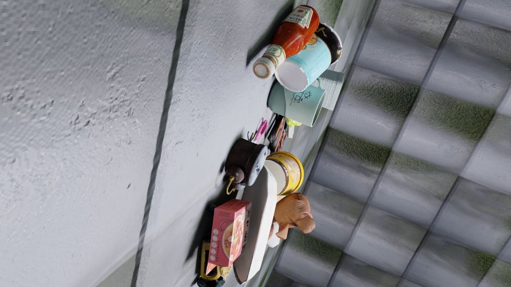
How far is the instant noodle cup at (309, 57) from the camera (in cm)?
74.2
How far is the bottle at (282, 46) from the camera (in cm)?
63.1
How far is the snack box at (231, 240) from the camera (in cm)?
70.9
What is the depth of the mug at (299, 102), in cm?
79.6
